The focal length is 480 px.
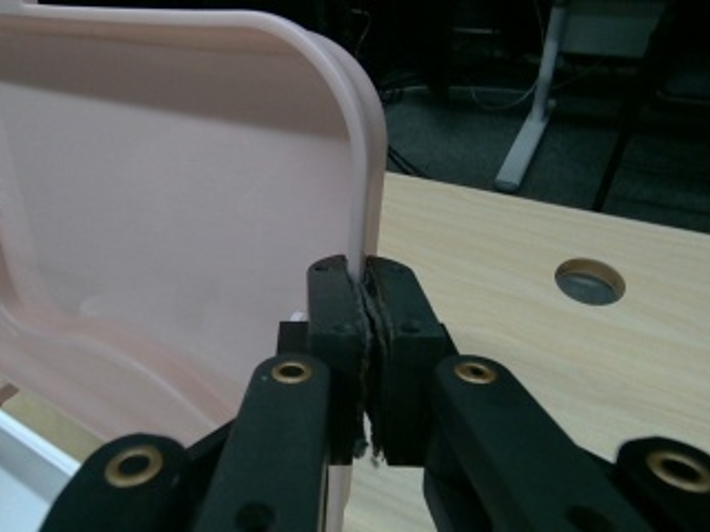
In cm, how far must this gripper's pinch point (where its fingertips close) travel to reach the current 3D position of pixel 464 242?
33.4

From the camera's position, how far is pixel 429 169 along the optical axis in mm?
1538

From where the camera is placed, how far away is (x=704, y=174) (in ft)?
4.663

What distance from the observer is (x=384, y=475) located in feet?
0.979

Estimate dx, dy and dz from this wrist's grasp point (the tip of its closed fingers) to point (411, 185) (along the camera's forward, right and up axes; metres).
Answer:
(0.380, 0.057, 0.088)

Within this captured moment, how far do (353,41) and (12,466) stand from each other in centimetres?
183.6

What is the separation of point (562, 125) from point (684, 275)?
1.394 metres

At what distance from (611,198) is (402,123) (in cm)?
71.7

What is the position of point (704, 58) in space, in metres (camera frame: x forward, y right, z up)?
(0.987, 0.672, 0.401)

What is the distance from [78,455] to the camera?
0.315 meters

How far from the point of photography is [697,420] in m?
0.312

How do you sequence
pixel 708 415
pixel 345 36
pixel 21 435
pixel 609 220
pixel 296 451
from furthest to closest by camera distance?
pixel 345 36 > pixel 609 220 > pixel 708 415 > pixel 21 435 > pixel 296 451

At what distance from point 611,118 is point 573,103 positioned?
14.1 cm

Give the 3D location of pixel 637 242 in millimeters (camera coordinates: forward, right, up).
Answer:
(417, 232, 19)

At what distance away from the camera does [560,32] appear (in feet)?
4.589

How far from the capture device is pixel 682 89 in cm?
98.4

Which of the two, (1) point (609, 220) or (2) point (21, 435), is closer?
(2) point (21, 435)

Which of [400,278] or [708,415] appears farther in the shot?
[708,415]

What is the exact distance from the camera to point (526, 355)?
350mm

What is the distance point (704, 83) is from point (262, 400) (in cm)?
118.3

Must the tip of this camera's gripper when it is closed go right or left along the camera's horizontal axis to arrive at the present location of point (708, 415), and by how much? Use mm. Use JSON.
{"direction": "right", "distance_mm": 217}

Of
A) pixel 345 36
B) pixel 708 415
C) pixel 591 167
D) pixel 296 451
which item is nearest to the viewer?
pixel 296 451

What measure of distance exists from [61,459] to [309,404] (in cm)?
17.3

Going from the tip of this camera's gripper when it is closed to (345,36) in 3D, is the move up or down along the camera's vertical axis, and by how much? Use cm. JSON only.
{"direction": "up", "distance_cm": 83.6}

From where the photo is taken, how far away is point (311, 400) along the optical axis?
6.3 cm

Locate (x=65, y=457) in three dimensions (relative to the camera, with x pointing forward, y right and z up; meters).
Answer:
(0.182, -0.115, -0.077)
